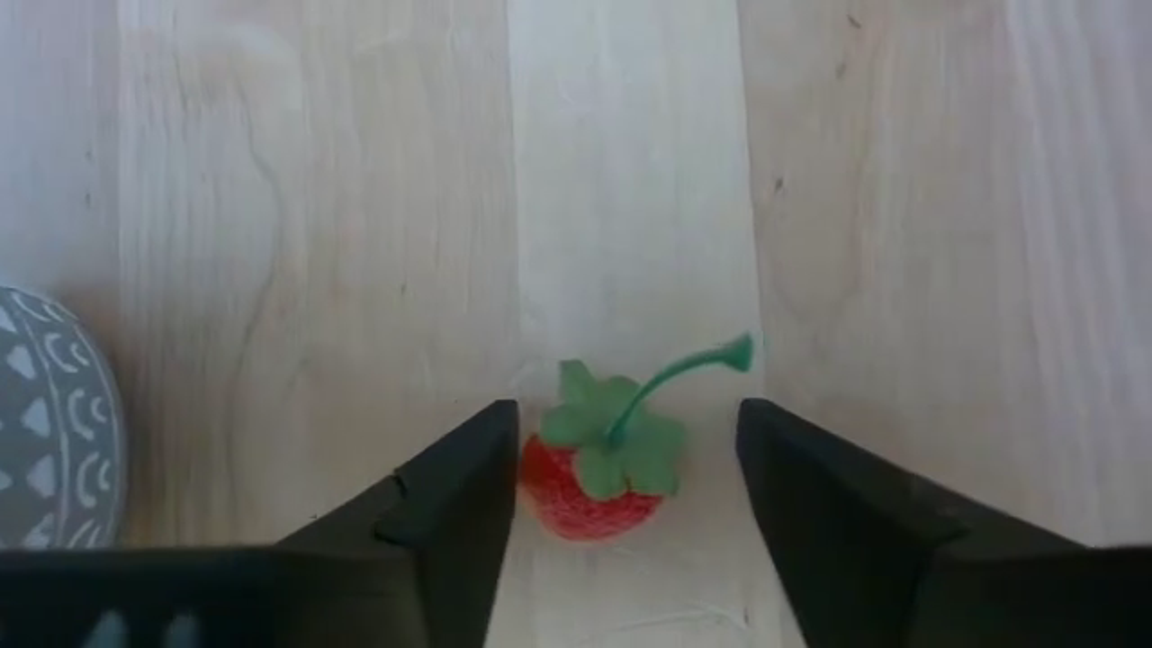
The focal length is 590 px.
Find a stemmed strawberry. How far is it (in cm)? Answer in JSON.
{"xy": [605, 449], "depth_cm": 10.2}
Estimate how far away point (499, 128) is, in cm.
11.5
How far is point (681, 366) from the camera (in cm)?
10.7
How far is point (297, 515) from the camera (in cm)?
12.0
